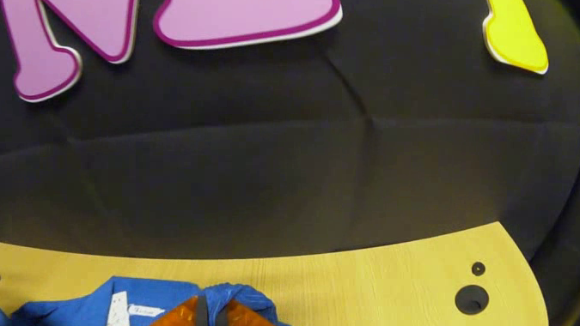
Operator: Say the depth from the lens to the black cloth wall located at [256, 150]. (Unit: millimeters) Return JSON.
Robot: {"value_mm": 273}
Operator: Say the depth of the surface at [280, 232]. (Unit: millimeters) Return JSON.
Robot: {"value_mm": 349}
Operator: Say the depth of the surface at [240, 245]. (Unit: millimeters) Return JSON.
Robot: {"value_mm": 361}
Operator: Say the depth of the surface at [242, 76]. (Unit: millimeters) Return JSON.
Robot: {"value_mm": 227}
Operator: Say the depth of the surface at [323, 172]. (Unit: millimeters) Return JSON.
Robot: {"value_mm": 296}
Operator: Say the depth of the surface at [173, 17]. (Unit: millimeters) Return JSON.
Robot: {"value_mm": 182}
